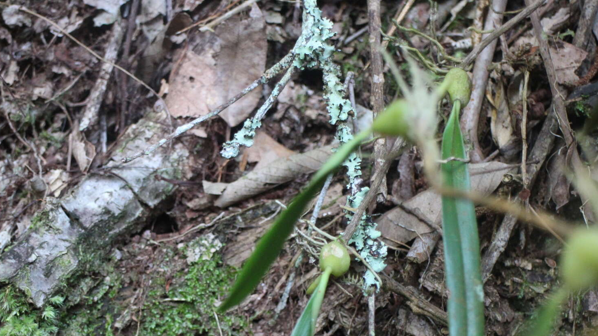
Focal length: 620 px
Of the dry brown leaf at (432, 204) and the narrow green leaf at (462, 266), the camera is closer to the narrow green leaf.
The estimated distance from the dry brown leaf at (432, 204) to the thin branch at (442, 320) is six centimetres.
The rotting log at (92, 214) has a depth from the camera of thirty-one centimetres.
